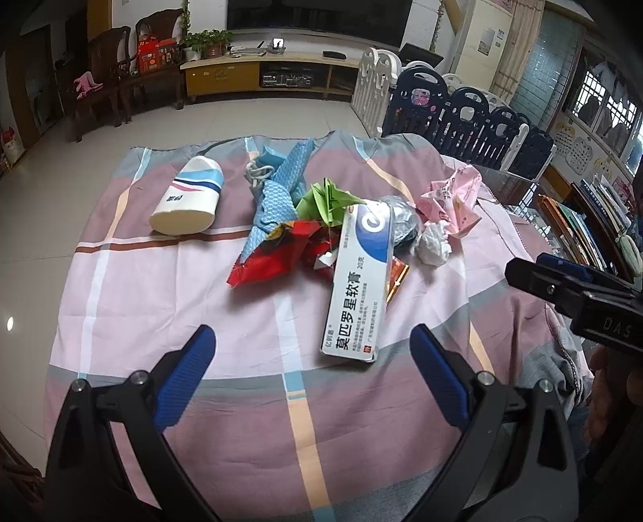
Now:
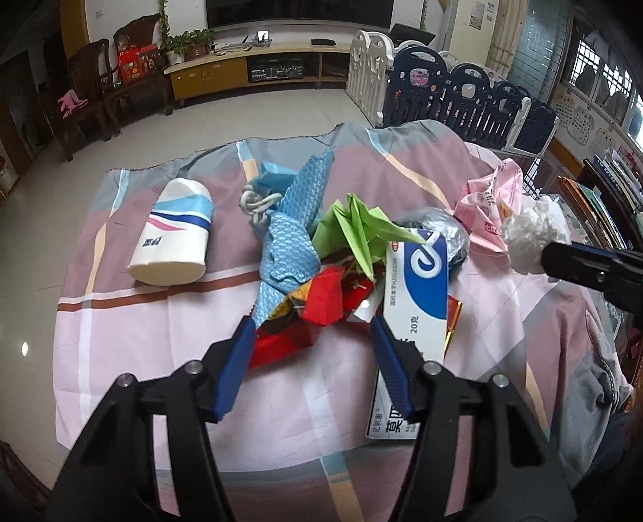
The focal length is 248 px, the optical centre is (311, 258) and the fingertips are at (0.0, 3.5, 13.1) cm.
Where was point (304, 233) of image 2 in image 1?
[287, 195]
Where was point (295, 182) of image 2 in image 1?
[284, 161]
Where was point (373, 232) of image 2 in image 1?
[338, 204]
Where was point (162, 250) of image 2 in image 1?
[183, 203]
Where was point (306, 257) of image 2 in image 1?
[286, 210]
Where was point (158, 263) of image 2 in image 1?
[179, 211]
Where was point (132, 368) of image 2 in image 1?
[139, 295]
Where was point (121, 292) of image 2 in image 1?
[138, 239]
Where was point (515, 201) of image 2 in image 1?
[469, 198]
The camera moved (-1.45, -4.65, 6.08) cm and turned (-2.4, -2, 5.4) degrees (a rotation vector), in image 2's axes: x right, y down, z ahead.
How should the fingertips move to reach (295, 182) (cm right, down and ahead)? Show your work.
In image 1: (284, 161)
Lens distortion: too large to triangulate
Depth ≈ 16.7 cm
Right of the camera ≈ -1.1 cm
Down from the camera ≈ -5.3 cm
Offset = (right, down, depth) − fingertips = (-1.1, -5.3, 16.7) − (0.0, 3.5, 13.1) = (-1.1, -8.8, 3.6) cm
Is that point where the fingertips would close? no
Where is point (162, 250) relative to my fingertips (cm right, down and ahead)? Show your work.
In image 1: (183, 203)
Lens distortion: too large to triangulate
Depth ≈ 16.3 cm
Right of the camera ≈ -11.3 cm
Down from the camera ≈ -0.6 cm
Offset = (right, down, depth) − fingertips = (-11.3, -0.6, 16.3) − (0.0, 3.5, 13.1) = (-11.3, -4.1, 3.2) cm
Is that point where the fingertips would close? no
